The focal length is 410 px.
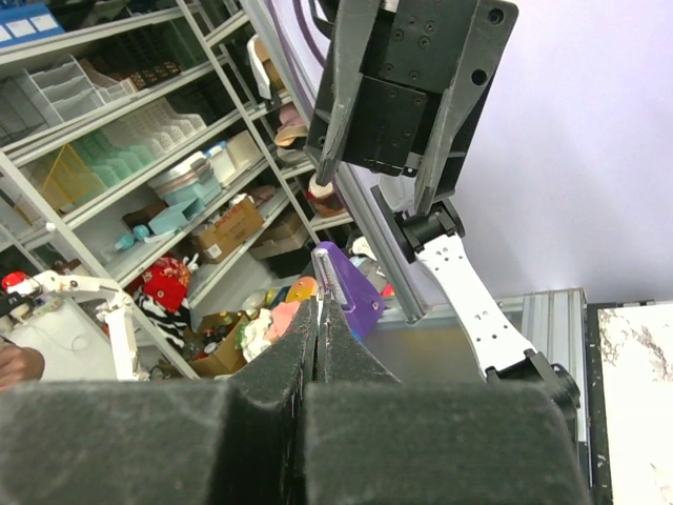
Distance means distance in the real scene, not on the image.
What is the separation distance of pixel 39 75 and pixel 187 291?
3.697ft

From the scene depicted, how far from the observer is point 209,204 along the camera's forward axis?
7.410 feet

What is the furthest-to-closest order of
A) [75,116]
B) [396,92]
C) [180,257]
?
[180,257], [75,116], [396,92]

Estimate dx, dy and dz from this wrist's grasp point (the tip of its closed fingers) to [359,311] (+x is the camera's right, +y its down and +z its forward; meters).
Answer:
(0.047, 0.098, 0.707)

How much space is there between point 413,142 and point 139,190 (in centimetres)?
239.6

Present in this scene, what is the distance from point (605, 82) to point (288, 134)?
198.9cm

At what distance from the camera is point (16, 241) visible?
6.020ft

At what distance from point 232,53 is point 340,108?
262.5 centimetres

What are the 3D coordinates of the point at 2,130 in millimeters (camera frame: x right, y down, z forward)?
(-1356, -498, 1643)

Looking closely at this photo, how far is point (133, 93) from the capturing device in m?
2.084

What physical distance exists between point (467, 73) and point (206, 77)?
2.770 meters

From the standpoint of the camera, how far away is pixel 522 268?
71.8cm

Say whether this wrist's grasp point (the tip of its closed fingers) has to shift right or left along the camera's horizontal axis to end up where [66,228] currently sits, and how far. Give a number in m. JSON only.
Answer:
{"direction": "left", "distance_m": 1.091}

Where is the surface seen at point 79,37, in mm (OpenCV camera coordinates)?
(-1169, -977, 1833)

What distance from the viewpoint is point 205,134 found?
7.806 feet

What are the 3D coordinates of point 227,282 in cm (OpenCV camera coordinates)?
(-73.1, 18.1, 270.1)

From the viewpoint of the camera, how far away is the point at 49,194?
5.550ft

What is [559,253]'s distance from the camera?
0.669 meters

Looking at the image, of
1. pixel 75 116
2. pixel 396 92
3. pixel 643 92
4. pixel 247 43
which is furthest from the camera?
pixel 247 43

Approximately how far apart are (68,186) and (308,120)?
1.550 m

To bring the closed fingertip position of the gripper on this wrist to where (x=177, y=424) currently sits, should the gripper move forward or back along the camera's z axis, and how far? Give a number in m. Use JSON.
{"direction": "back", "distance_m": 0.117}

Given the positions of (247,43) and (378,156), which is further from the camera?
(247,43)

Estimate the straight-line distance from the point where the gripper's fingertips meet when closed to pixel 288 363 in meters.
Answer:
0.060

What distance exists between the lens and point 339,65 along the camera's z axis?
0.200 metres

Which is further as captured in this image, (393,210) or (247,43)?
(247,43)

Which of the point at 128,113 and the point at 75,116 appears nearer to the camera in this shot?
the point at 75,116

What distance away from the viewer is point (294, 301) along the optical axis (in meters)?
2.359
